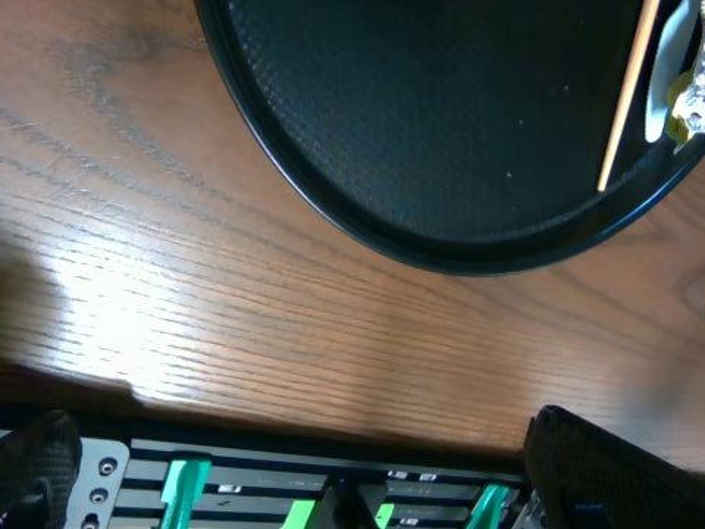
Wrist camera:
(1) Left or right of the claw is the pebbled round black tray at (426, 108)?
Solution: Right
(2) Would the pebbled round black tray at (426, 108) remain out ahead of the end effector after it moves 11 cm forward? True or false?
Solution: True
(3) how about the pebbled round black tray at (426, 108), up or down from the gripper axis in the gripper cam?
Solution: Up
